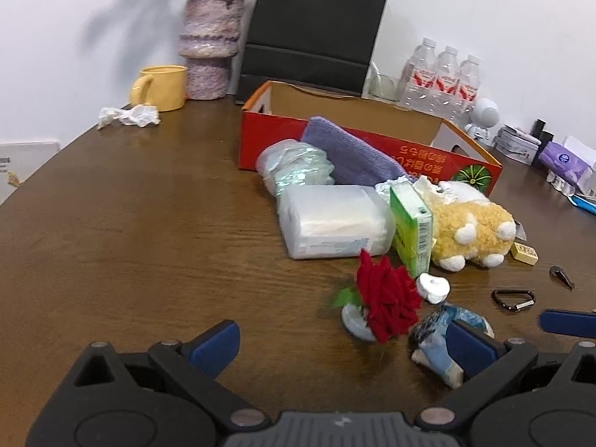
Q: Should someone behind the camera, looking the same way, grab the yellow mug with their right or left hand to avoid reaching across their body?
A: left
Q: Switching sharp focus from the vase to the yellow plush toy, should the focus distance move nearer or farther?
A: nearer
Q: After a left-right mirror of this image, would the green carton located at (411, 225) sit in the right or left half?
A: left
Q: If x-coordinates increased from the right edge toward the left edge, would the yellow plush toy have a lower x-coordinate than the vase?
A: yes
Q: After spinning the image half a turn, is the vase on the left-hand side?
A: no
